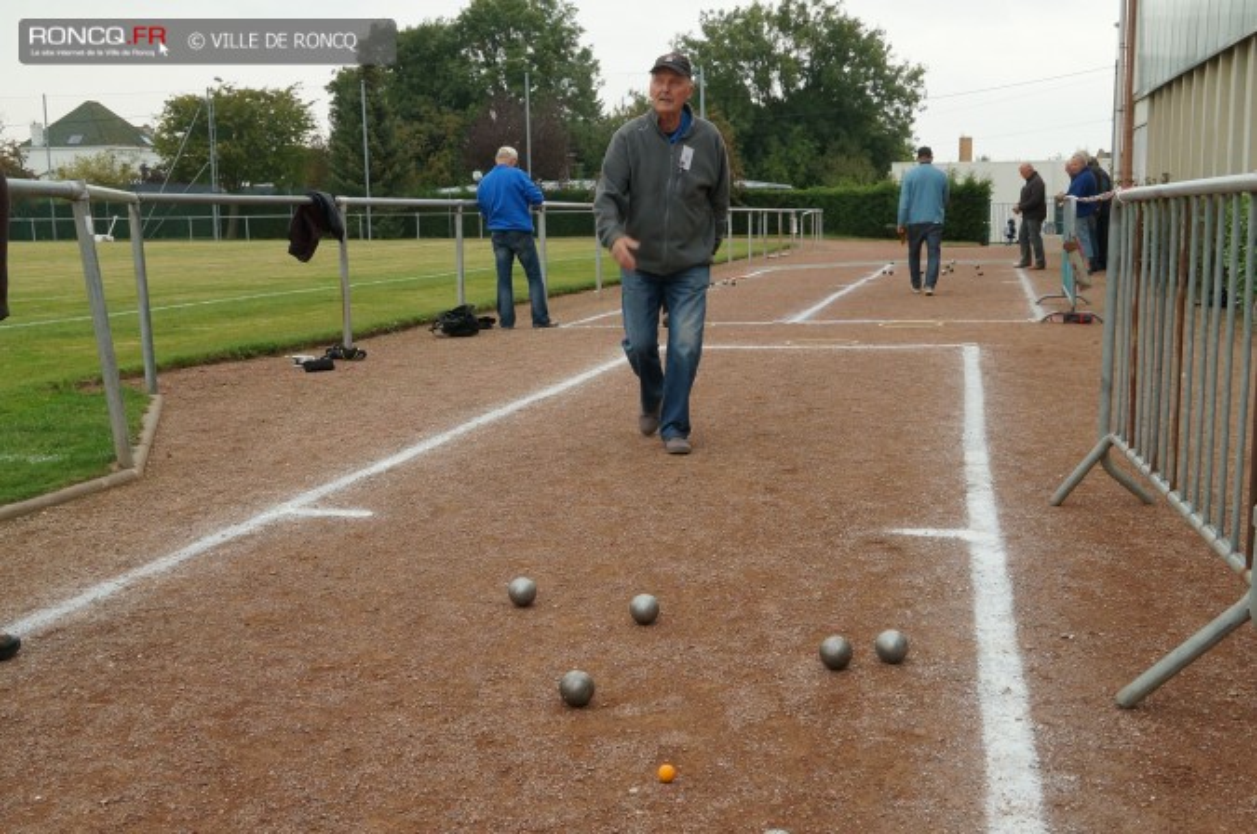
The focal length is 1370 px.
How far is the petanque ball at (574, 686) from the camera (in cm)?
392.8
